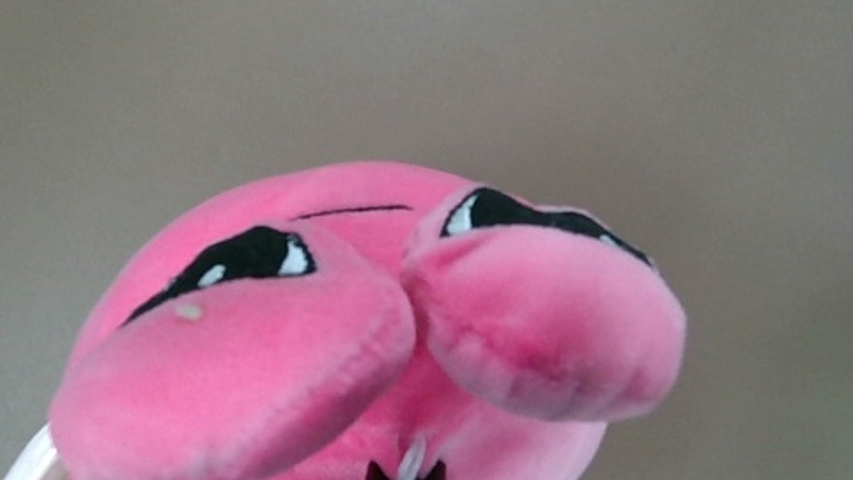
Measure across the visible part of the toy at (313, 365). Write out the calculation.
True size ≈ 13.5 cm
Opposite edges: (55, 395), (684, 323)
Size in pixels = √((684 - 55)² + (395 - 323)²) = 633 px
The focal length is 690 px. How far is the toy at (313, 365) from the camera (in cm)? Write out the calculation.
Distance = focal length · true size / size in pixels = 690 · 13.5 / 633 = 14.7 cm
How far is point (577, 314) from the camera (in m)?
0.15
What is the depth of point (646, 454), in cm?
48.2
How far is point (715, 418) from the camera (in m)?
0.50
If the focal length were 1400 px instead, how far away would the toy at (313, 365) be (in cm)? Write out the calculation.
Distance = focal length · true size / size in pixels = 1400 · 13.5 / 633 = 29.9 cm
